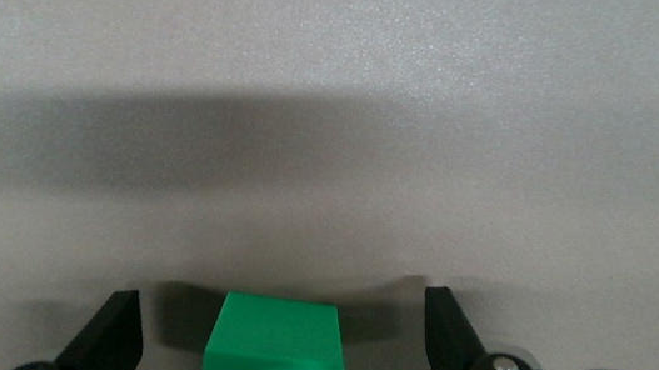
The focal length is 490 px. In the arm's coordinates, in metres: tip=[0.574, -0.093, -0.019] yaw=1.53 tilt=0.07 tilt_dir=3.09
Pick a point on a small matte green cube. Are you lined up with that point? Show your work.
Small matte green cube: pixel (275, 350)
Spot straight below the gripper: (283, 296)
Error right in the image ≈ 0.000 m
Error up in the image ≈ 0.002 m
Image right, in the arm's axes = (cos(yaw), sin(yaw)) = (cos(1.53), sin(1.53)) = (0.041, 0.999)
Image up, in the arm's axes = (-sin(yaw), cos(yaw)) = (-0.999, 0.041)
Move = error right · image right + error up · image up = 0.000 · (0.041, 0.999) + 0.002 · (-0.999, 0.041) = (-0.002, 0.000) m
Target = tip + move = (0.574, -0.093) + (-0.002, 0.000) = (0.572, -0.093) m
Distance to move = √((-0.002)² + 0.000²) = 0.002 m
Lined up (within 0.02 m)? 0.002 < 0.02, so yes
